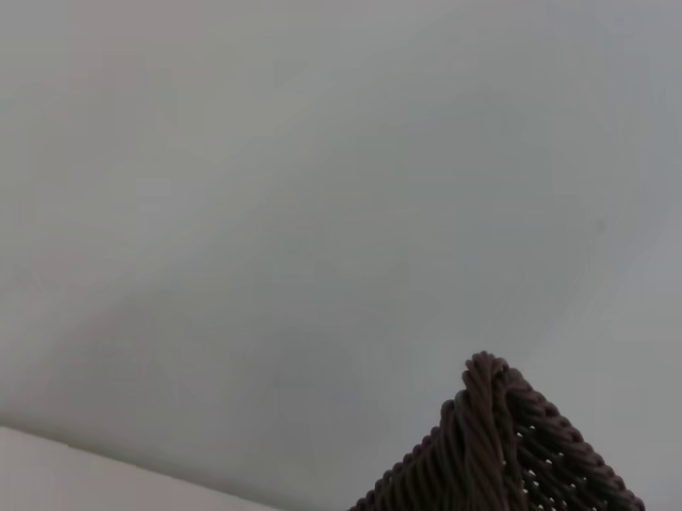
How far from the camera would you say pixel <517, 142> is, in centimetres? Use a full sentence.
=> Measured from the camera, pixel <517, 142> is 40.6 cm away.
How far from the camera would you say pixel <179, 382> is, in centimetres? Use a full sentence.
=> Measured from the camera, pixel <179, 382> is 39.8 cm away.
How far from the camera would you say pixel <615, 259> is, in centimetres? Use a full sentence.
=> Measured from the camera, pixel <615, 259> is 48.8 cm away.
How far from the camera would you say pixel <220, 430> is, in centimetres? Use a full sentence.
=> Measured from the camera, pixel <220, 430> is 42.9 cm away.
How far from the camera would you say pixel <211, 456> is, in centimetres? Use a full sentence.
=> Measured from the camera, pixel <211, 456> is 43.7 cm away.
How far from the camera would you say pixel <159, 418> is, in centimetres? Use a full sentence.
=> Measured from the camera, pixel <159, 418> is 40.6 cm away.
